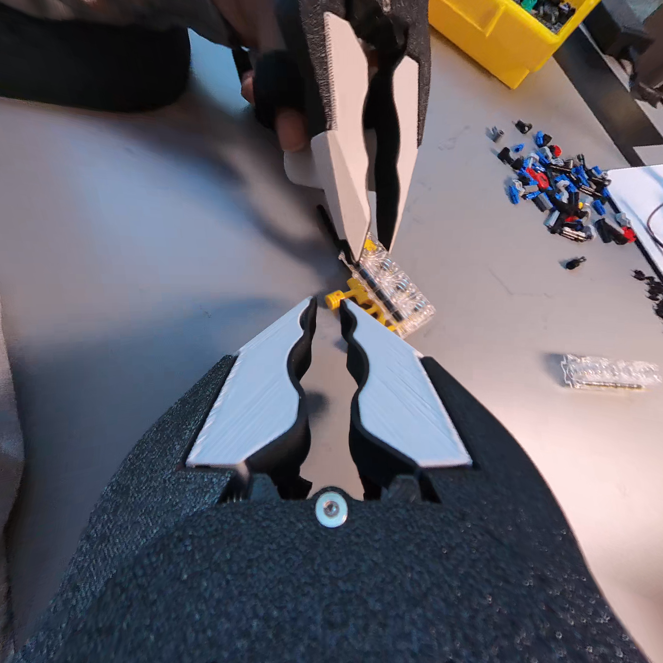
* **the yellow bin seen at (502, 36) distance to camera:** 0.277 meters.
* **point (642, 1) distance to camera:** 2.683 meters.
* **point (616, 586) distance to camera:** 0.167 meters.
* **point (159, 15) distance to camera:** 0.177 meters.
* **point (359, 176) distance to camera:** 0.139 meters.
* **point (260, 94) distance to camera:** 0.137 meters.
